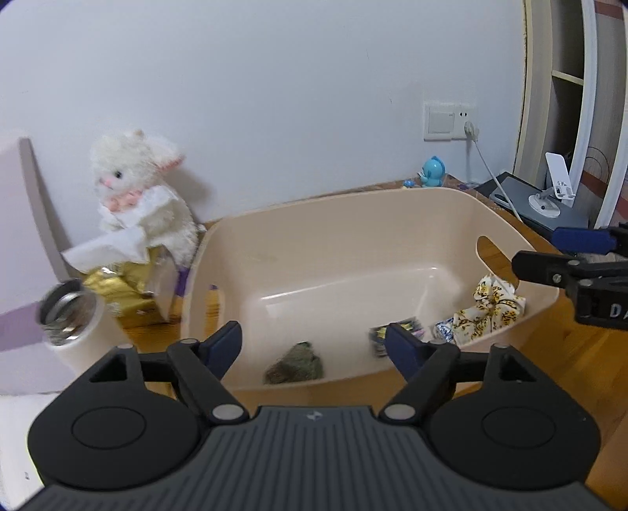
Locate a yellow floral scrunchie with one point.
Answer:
(491, 311)

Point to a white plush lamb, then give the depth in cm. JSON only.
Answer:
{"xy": [145, 196], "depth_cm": 34.4}

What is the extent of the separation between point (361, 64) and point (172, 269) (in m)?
0.462

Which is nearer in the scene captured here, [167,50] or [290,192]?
[167,50]

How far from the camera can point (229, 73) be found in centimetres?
38.4

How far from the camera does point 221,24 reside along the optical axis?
329mm

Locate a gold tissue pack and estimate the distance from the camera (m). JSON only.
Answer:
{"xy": [118, 282], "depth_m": 0.307}

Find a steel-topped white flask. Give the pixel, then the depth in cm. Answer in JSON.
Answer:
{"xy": [71, 315], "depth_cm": 14.8}

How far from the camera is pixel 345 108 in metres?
0.484

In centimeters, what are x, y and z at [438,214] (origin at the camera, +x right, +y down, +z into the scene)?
(14.5, -4.9, 32.3)

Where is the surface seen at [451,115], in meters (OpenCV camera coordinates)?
(0.305, -0.315, 0.553)

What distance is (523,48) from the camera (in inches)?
19.22

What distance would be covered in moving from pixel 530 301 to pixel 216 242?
29.8cm

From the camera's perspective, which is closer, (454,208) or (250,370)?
(250,370)

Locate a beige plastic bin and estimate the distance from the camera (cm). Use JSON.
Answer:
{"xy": [353, 219], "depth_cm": 31.7}

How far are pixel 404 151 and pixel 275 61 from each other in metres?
0.323

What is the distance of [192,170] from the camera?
1.500 ft

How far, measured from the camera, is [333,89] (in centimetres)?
45.6

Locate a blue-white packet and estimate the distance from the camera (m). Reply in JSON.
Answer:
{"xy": [444, 332], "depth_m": 0.256}

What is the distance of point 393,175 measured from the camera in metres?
0.602

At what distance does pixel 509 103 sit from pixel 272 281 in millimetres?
761

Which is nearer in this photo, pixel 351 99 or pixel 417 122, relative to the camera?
pixel 351 99

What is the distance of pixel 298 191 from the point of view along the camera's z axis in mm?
552
